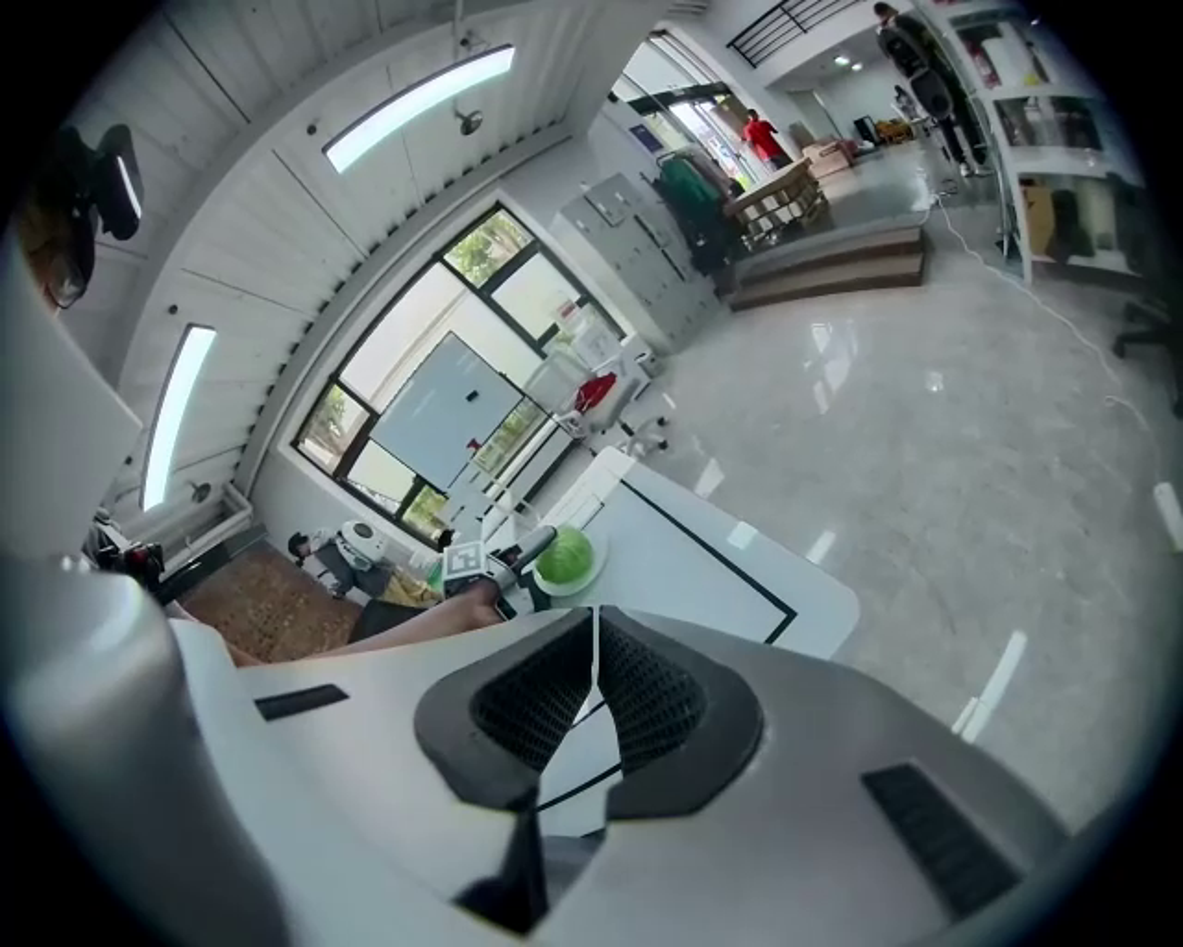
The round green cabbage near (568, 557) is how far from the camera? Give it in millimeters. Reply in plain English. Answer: From the viewpoint of this photo, the round green cabbage near (568, 557) is 438 mm away.
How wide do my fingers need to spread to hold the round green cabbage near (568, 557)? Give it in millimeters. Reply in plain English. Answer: The round green cabbage near (568, 557) measures 72 mm across.
